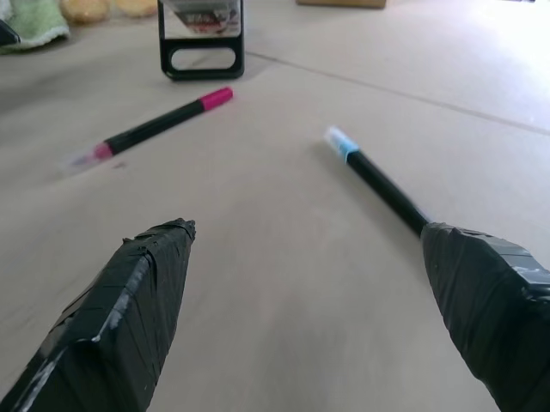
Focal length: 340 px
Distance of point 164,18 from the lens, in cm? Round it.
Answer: 30 centimeters
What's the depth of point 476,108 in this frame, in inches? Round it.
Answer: 10 inches
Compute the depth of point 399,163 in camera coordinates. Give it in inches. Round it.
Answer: 8 inches
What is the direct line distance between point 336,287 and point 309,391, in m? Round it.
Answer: 0.04 meters
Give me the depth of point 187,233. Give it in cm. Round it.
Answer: 10 centimeters
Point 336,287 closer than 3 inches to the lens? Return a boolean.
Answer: false
